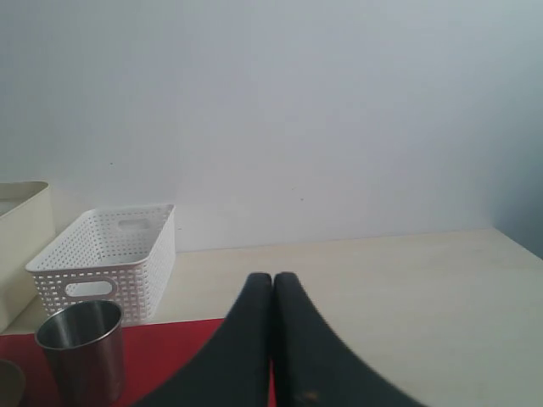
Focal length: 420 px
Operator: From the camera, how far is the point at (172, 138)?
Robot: 65.7 cm
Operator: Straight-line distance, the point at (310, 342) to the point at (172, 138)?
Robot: 60.7 cm
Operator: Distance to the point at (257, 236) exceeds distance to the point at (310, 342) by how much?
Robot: 63.6 cm
